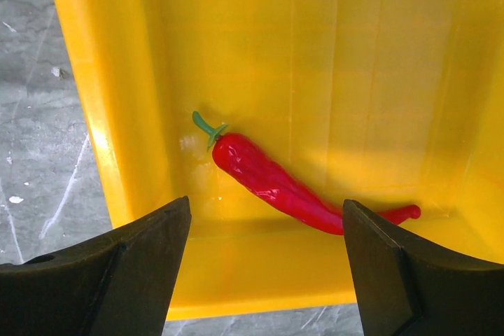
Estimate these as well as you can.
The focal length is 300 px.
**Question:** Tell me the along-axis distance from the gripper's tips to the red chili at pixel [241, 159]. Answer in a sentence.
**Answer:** The gripper's remaining advance to be level with the red chili at pixel [241, 159] is 3.8 cm.

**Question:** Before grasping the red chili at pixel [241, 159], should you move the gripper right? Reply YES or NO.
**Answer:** NO.

